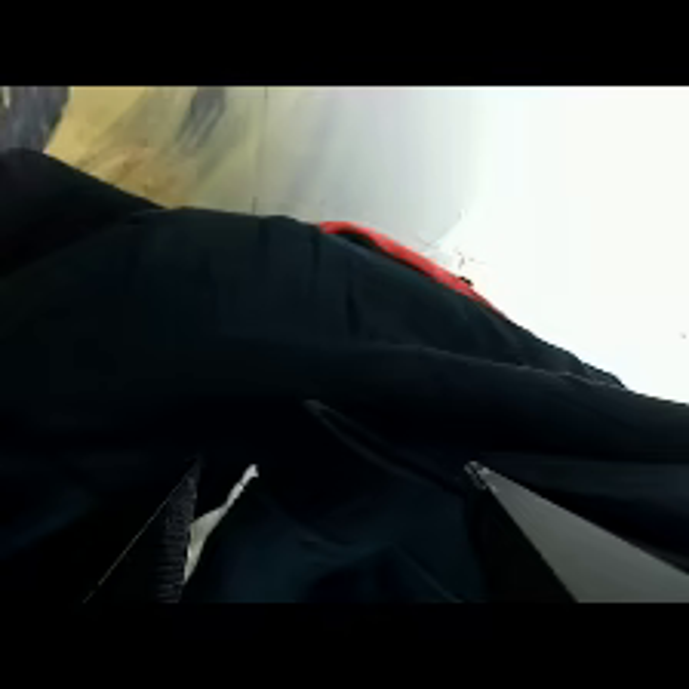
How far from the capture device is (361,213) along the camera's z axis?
2.008 feet

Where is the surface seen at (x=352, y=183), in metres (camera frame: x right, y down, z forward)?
(0.024, -0.134, 0.568)

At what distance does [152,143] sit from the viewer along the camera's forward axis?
330 millimetres

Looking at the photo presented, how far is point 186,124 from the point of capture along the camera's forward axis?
13.66 inches

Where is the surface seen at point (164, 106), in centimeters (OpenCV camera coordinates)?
(-6.9, -11.1, 32.7)

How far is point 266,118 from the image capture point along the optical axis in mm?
411

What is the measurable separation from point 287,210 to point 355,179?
0.105 meters

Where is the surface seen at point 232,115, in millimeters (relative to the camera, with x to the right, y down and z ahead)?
(-46, -125, 379)

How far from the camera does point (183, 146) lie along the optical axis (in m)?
0.352

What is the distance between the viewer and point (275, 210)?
471 millimetres

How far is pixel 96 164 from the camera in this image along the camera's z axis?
303 millimetres

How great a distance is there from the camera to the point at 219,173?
393 mm

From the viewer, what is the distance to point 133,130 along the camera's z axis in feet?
1.034

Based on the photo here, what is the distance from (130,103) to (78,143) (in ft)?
0.105
